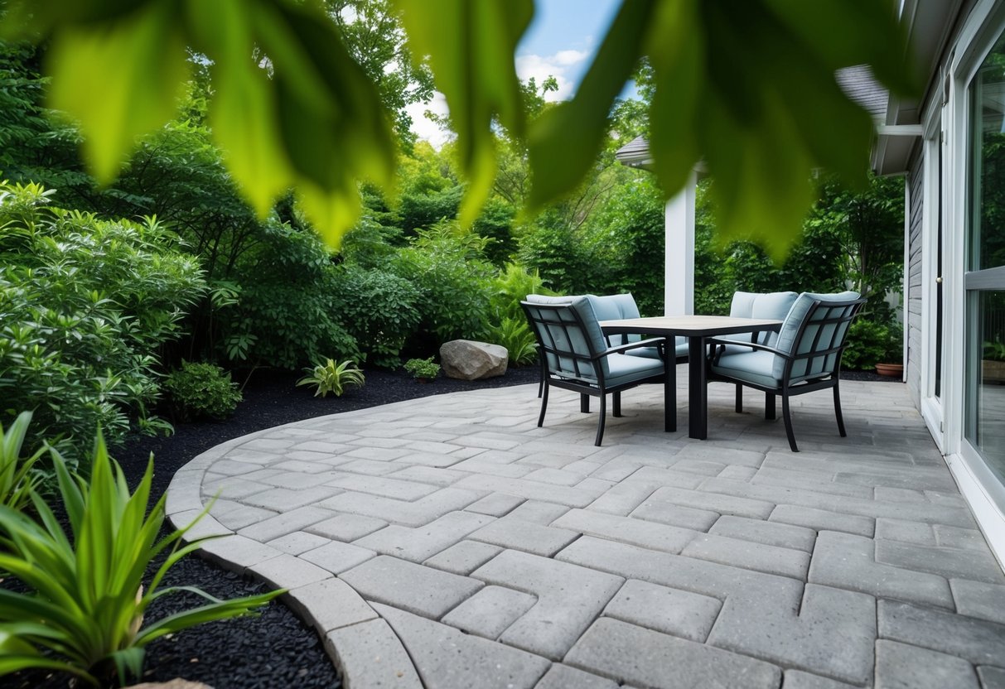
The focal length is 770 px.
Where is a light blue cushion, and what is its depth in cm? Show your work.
Pixel: (808, 335)
Edge pixels: (791, 378), (826, 294)
Size in the image = √((826 − 791)² + (378 − 294)²) = 91 px
Real size ≈ 53.6 cm
Depth = focal length × real size ÷ size in the image = 770 × 53.6 ÷ 91 = 453.5 cm
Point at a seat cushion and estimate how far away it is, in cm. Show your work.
Pixel: (750, 368)
Edge pixels: (712, 363), (780, 378)
Size in the image = √((780 − 712)² + (378 − 363)²) = 70 px
Real size ≈ 44.1 cm
Depth = focal length × real size ÷ size in the image = 770 × 44.1 ÷ 70 = 485.1 cm
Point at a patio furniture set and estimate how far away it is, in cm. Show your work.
Pixel: (704, 343)
Edge pixels: (538, 349), (843, 349)
Size in the image = 843 − 538 = 305 px
Real size ≈ 192.2 cm
Depth = focal length × real size ÷ size in the image = 770 × 192.2 ÷ 305 = 485.2 cm
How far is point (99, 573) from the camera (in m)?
2.353
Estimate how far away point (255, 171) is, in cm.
115.6
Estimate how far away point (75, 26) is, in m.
1.113
